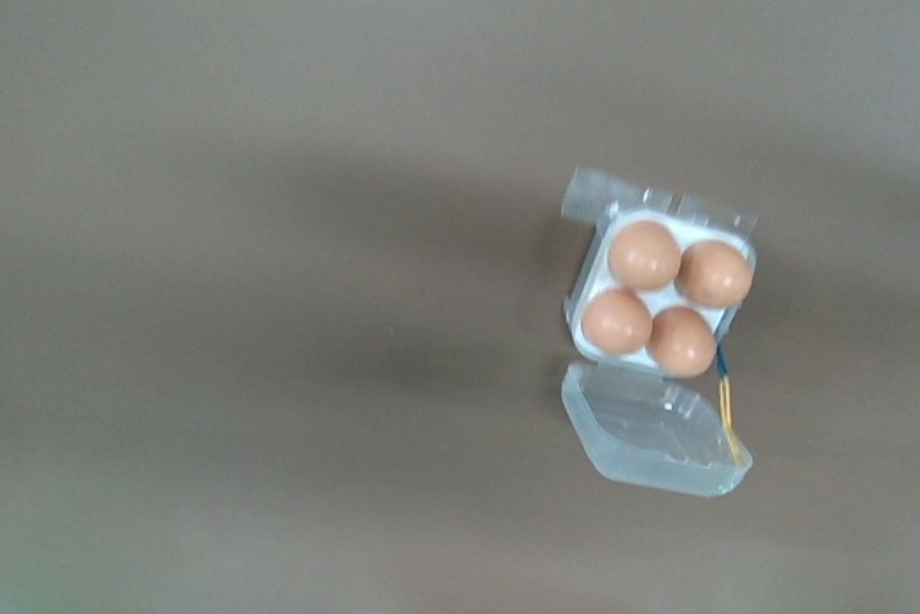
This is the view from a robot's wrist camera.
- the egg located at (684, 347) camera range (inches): 17.0
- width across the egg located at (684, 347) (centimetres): 4.8
